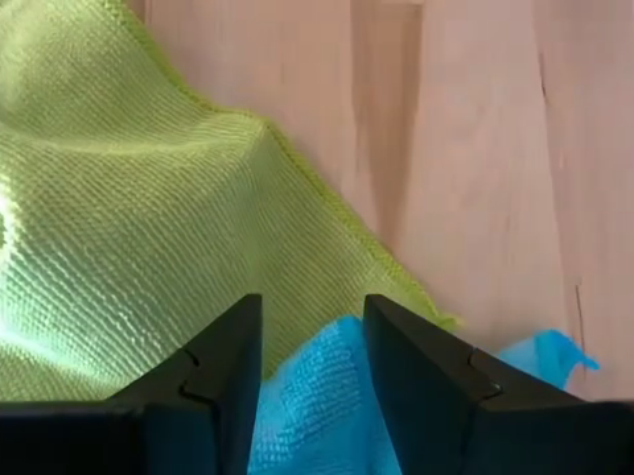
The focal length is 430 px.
Left or right of the claw is the lime green towel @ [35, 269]?
Answer:
left
